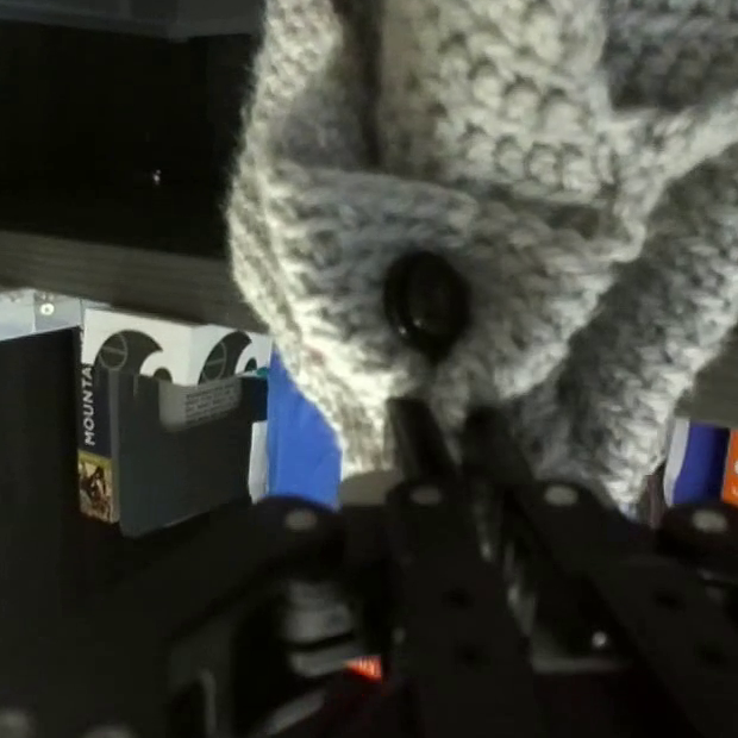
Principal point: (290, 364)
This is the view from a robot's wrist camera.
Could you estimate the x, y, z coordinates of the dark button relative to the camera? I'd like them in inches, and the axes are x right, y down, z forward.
1.0, -0.5, 6.1
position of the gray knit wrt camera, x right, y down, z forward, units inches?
1.8, -1.6, 5.6
